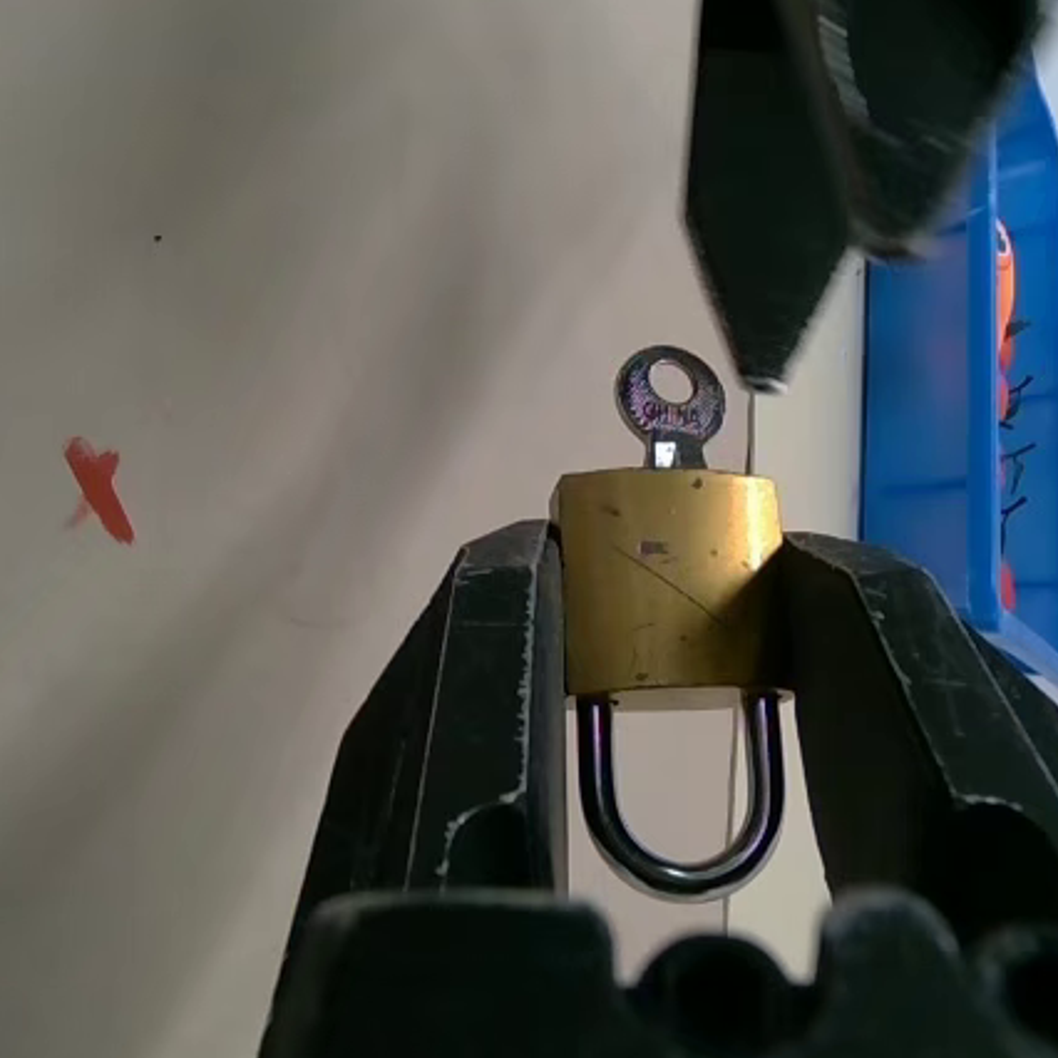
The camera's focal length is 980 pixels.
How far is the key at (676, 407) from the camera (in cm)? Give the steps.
Real size ≈ 1.3 cm
Opposite edges: (617, 407), (726, 407)
Size in pixels = 726 - 617 = 109 px
Depth = focal length · real size / size in pixels = 980 · 1.3 / 109 = 11.7 cm
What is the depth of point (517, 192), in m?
0.241
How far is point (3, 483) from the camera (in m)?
0.131
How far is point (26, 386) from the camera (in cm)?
13.5
